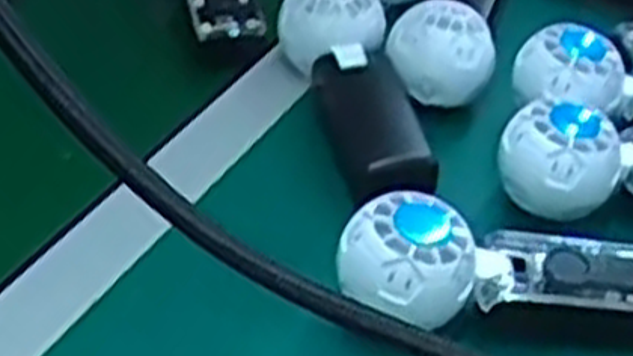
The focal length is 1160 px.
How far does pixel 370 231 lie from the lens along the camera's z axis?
526 millimetres

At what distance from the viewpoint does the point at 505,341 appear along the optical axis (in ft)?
1.805

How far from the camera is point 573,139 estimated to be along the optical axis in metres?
0.595

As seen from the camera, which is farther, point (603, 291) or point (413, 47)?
point (413, 47)

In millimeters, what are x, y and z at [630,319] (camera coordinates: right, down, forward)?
(147, 66, 540)

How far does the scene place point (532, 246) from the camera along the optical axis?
0.556 metres

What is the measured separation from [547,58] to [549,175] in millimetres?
95

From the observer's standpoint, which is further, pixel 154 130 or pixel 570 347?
pixel 154 130

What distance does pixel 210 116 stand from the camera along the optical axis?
0.766m

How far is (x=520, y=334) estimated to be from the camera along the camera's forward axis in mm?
549

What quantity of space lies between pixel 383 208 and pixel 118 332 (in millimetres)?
143

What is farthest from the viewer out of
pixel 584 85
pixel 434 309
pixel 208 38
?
pixel 208 38

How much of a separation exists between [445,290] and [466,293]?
1.3 cm

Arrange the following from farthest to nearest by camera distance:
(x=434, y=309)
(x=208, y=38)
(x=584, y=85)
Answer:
1. (x=208, y=38)
2. (x=584, y=85)
3. (x=434, y=309)

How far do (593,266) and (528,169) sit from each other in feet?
0.235

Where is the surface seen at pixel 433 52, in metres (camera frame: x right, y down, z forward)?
(0.067, -0.072, 0.663)

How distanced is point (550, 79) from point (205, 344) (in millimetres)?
250

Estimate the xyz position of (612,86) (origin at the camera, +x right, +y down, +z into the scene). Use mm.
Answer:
(173, -53, 671)

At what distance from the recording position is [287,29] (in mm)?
705

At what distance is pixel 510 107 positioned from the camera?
0.683 meters

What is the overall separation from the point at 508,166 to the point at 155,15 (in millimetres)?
297

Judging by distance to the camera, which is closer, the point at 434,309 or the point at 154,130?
the point at 434,309

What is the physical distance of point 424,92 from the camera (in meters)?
0.673
